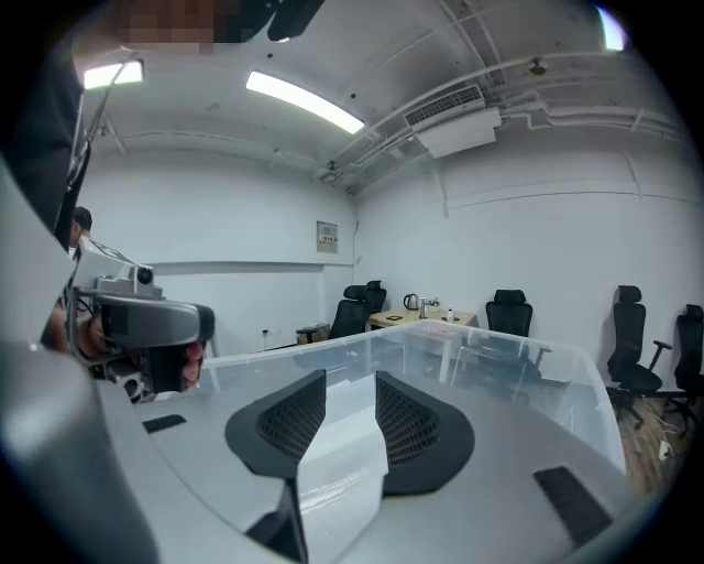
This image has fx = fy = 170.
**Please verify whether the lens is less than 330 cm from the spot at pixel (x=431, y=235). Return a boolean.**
True

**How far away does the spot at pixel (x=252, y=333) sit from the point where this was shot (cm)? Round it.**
That's 218 cm.

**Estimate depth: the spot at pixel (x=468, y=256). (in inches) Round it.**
Looks like 72 in.

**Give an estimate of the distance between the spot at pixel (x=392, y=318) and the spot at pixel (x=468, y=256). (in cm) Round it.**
127 cm or so.

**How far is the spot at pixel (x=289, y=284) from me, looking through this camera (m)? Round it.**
It's 2.54 m away.

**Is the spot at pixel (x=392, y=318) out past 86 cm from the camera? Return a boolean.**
True

